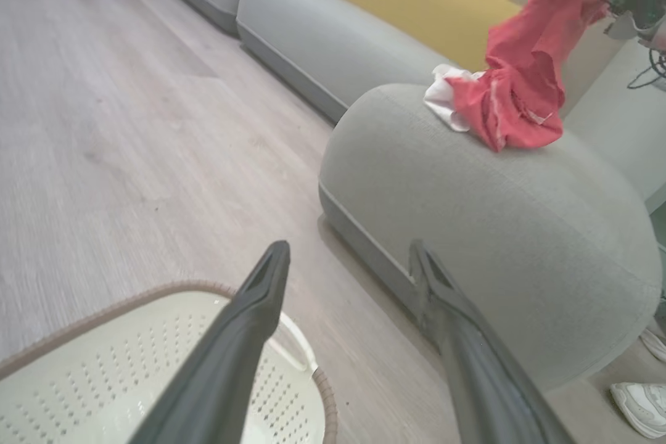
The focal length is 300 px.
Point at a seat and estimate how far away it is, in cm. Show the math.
Location: (490, 234)
Opposite edges: (335, 127), (650, 318)
Apparent span = √((650 − 335)² + (318 − 127)²) = 368 px
True span ≈ 56.1 cm
Depth = focal length × true span / apparent span = 300 × 56.1 / 368 = 45.7 cm
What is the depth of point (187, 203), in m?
0.62
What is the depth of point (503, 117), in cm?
44.4
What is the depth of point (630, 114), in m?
1.50
